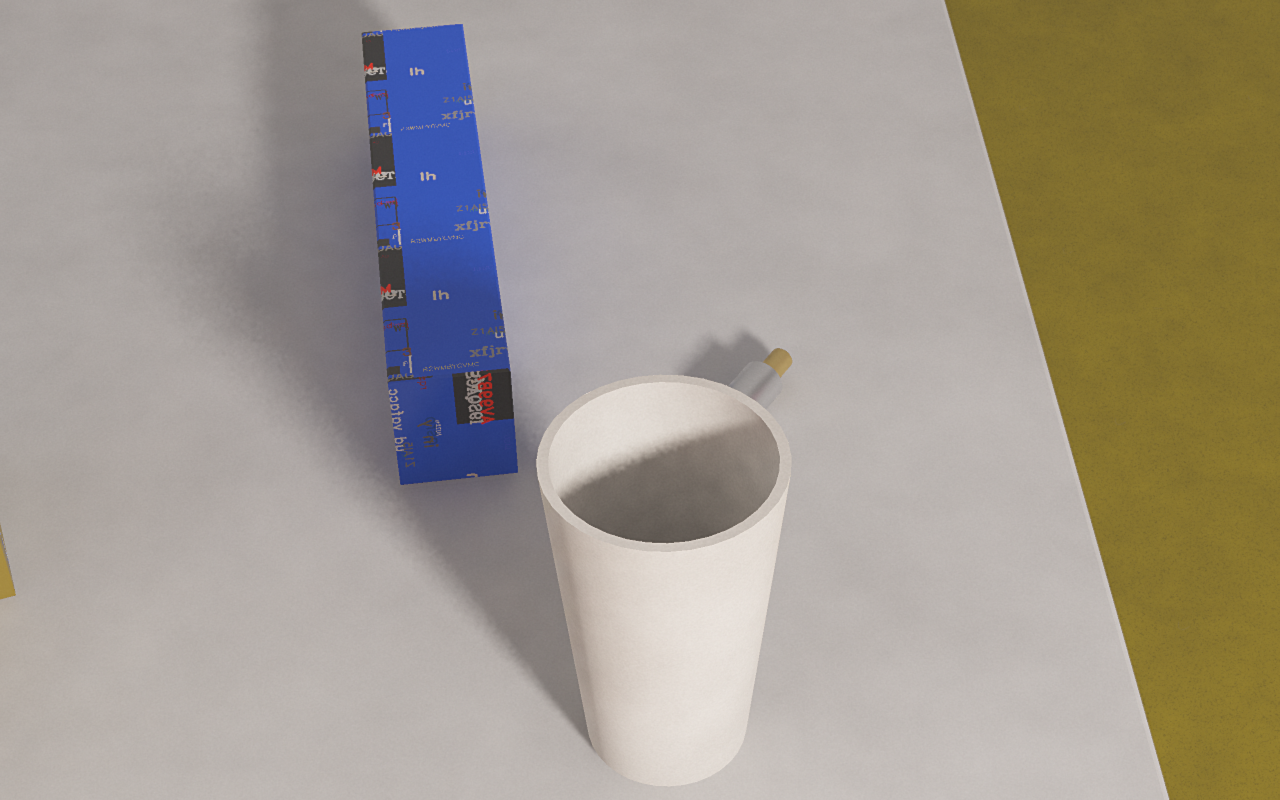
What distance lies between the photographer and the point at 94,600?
68.3 centimetres

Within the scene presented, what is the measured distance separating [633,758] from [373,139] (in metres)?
0.27

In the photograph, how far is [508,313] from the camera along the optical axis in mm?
782

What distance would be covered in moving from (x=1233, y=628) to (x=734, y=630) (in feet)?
4.20

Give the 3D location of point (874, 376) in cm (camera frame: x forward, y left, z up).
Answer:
(75.4, -8.0, 0.8)

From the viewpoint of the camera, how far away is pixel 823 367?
2.488 ft

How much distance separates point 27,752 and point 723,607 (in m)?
0.22

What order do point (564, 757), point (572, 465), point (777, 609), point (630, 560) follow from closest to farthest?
point (630, 560) < point (572, 465) < point (564, 757) < point (777, 609)

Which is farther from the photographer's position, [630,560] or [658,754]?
[658,754]

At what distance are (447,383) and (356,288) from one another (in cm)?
11.6

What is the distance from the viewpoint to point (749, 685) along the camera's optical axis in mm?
615

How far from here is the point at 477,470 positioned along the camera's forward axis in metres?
0.72

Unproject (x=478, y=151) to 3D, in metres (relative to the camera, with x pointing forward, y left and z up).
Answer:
(0.777, 0.057, 0.087)

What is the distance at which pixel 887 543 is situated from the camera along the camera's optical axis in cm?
69.6

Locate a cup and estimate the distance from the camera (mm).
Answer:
(665, 601), 563 mm

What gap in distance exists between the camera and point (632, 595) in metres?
0.56

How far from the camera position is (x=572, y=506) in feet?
1.97

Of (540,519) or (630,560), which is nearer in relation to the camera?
(630,560)
